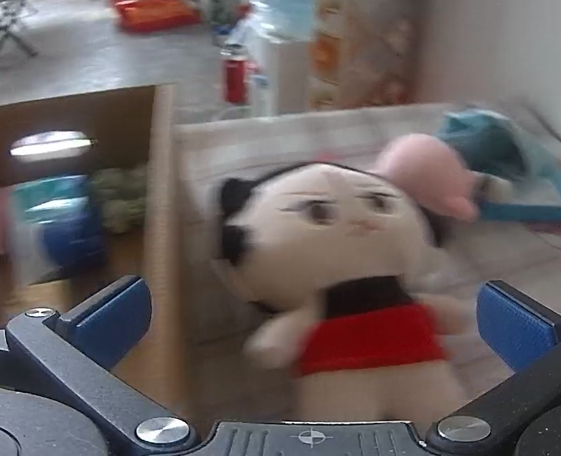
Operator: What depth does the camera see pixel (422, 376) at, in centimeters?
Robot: 28.7 cm
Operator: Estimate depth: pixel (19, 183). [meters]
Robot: 0.505 m
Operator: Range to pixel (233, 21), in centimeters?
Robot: 220.4 cm
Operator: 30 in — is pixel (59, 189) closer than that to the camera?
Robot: Yes
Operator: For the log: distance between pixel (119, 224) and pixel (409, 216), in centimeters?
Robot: 26.5 cm
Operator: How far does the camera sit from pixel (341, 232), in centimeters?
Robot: 31.5 cm
